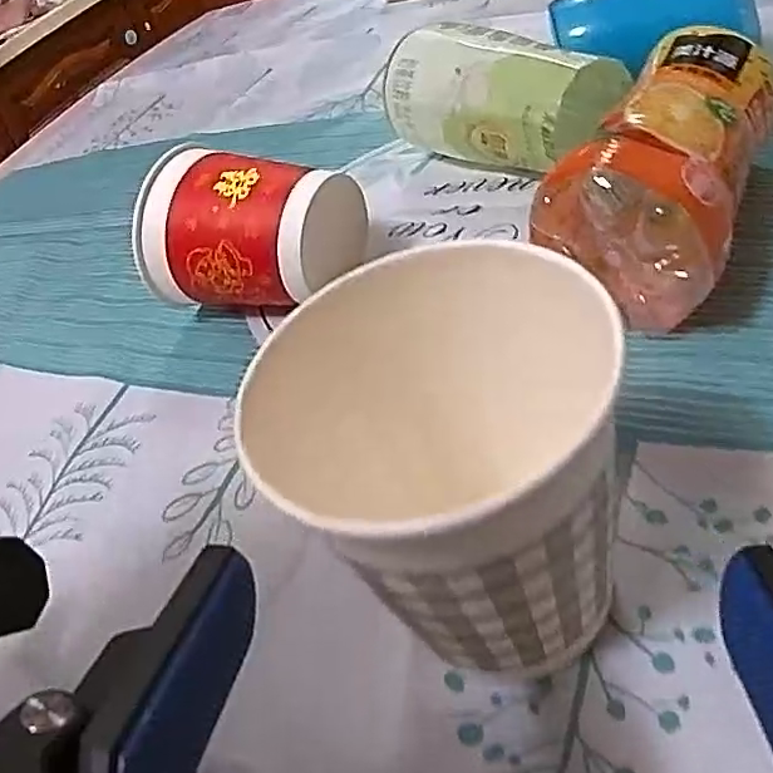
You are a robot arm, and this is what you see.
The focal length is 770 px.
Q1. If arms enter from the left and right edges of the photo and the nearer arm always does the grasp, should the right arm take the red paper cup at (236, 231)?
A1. No.

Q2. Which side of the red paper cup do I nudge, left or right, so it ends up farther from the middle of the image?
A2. Right.

